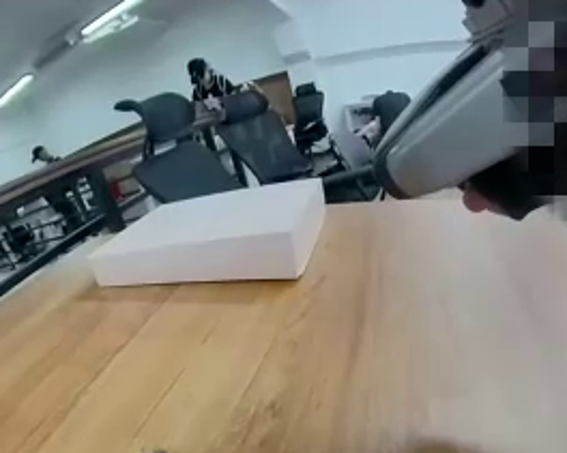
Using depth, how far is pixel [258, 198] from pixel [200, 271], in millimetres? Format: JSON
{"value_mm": 164}
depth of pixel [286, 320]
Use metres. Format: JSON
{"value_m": 0.314}
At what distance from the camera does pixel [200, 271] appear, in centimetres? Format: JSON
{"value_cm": 41.0}
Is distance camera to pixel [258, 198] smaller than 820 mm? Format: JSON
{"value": true}
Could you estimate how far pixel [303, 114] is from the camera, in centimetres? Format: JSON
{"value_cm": 527.0}
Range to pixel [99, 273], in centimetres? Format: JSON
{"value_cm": 45.3}
